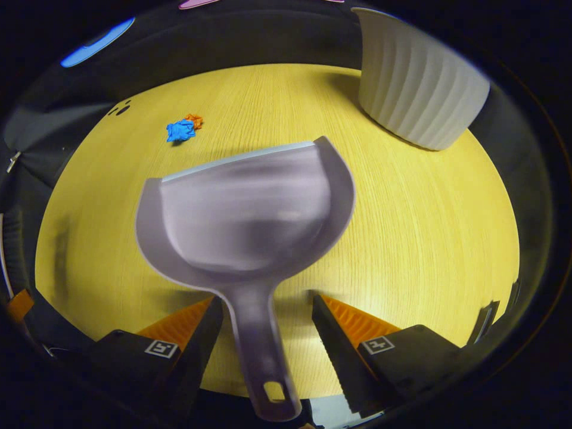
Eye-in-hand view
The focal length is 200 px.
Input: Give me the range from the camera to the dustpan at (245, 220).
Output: 6.7 in
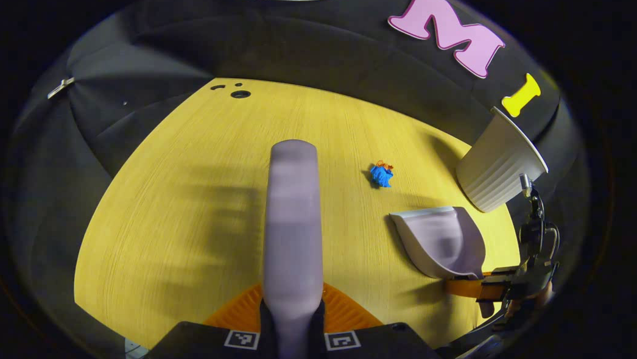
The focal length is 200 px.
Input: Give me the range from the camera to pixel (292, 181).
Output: 5.0 in
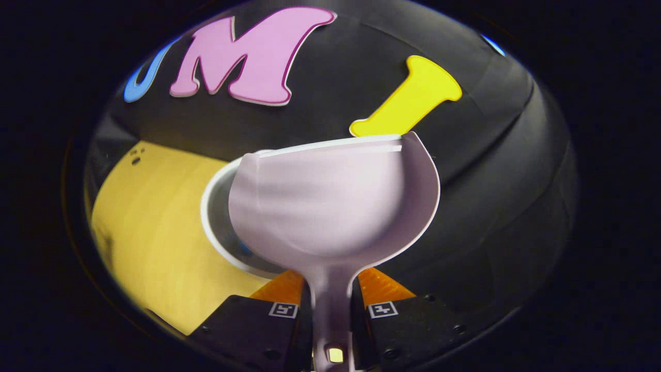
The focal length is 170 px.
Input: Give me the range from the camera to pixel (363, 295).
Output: 3.2 in
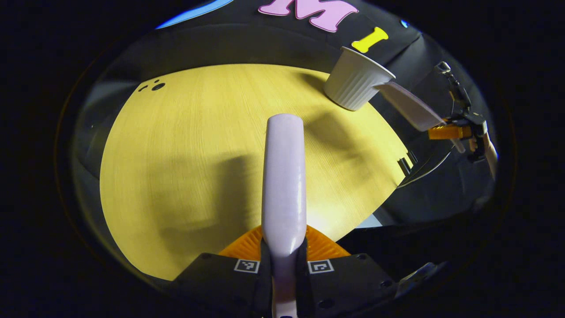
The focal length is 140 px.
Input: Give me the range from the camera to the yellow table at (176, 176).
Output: 7.2 in
